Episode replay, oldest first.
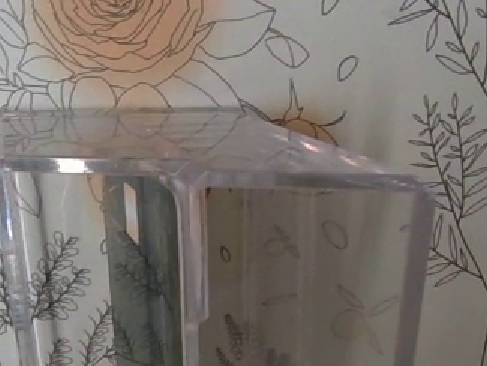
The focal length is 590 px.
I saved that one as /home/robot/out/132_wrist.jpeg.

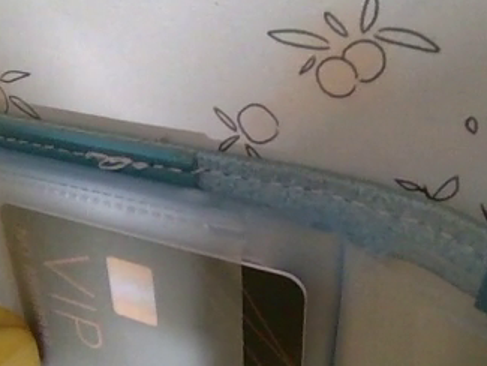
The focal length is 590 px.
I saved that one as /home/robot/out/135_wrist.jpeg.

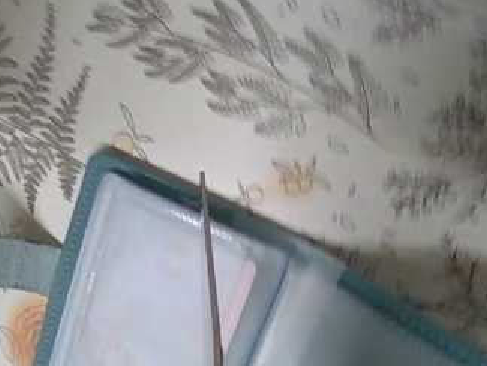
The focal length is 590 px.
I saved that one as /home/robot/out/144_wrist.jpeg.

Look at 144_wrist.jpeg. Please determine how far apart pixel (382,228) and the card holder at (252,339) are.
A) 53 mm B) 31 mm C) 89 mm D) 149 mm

A)

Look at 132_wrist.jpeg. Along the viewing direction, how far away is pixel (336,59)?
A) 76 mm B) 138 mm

B)

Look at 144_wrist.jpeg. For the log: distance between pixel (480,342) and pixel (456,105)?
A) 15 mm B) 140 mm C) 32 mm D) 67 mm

D)

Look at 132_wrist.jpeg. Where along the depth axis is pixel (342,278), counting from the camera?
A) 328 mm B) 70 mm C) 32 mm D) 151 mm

D)

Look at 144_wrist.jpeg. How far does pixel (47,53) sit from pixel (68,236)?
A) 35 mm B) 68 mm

B)

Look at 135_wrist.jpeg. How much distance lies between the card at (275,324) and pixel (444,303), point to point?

22 mm

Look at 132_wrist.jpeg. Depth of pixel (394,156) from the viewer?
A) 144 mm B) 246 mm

A)

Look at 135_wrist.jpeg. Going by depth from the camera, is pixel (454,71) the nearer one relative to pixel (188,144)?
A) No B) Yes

B)

